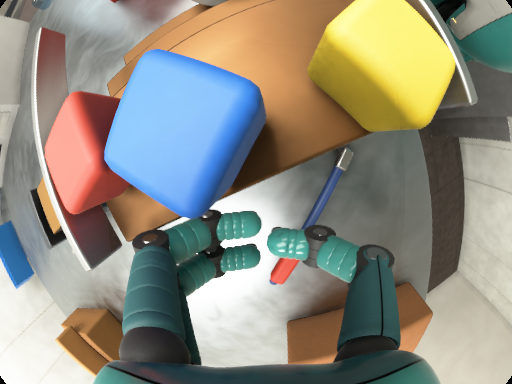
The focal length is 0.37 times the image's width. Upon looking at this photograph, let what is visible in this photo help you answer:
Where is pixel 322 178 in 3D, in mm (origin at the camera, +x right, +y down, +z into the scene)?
(66, -13, 180)

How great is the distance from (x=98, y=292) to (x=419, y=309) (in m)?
0.584

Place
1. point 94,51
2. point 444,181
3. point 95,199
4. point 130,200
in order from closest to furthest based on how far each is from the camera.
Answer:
point 95,199
point 130,200
point 94,51
point 444,181

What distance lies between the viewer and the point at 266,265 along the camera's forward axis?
210 mm

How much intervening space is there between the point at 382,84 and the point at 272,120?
0.131 ft

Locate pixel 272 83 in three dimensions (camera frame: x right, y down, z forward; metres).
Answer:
(0.006, -0.039, 0.060)

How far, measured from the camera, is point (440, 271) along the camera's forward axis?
110.9 centimetres

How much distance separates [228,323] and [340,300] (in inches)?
6.78

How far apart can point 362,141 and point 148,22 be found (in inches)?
11.77

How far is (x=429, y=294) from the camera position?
115.0 cm

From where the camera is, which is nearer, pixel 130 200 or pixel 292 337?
pixel 130 200

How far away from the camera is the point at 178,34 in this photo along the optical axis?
8.7cm

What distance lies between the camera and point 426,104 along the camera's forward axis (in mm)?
27

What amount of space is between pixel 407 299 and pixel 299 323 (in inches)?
6.25

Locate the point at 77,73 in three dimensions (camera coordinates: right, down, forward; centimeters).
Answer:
(-29.2, -19.4, 16.6)

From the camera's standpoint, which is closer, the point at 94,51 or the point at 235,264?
the point at 235,264

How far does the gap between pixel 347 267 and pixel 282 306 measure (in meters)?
0.193

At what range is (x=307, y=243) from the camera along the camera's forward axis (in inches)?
3.75

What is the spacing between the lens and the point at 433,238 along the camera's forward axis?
1.039m

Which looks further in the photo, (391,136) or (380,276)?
(391,136)

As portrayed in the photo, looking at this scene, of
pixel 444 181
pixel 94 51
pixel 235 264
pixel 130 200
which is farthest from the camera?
pixel 444 181

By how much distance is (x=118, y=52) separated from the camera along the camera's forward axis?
15.8 centimetres

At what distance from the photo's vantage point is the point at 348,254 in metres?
0.079
